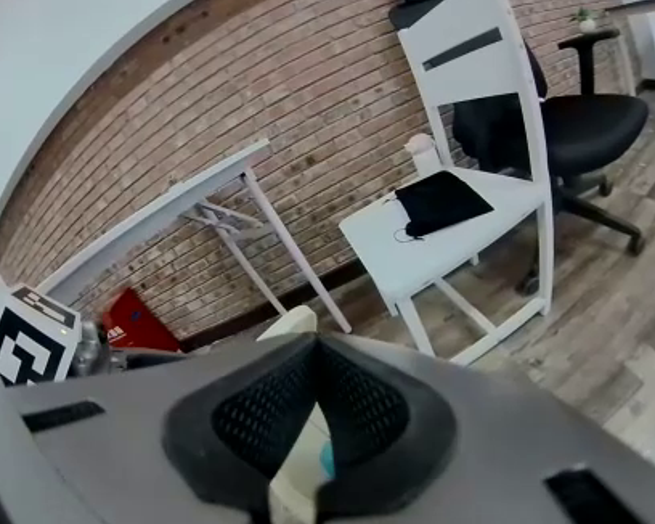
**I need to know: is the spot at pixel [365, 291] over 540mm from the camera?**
Yes.

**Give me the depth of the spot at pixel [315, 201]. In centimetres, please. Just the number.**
99.0

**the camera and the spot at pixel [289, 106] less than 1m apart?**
Yes.

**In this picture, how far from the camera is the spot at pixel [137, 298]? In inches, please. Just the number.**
44.5

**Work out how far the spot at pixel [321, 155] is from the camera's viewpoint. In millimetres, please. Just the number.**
897

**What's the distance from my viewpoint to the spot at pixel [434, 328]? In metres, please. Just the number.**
0.751

